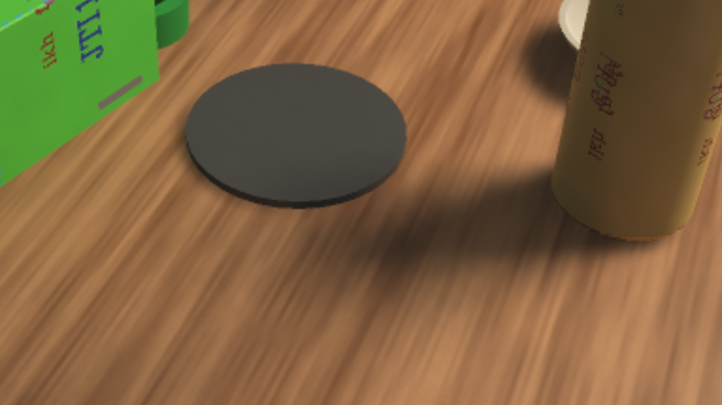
Q: What's the spatial distance between the coaster seen at (296,136) and the can seen at (662,46) in centimeters?
A: Just about 15.8 cm.
Q: Next, the distance between the spot at (606,187) and the spot at (655,110). [centimeters]
A: It's about 4.0 cm.
Q: When you look at this picture and think about how far things are from the camera, which would you say is nearer, the can seen at (662,46) or the spot at (500,219)?
A: The can seen at (662,46).
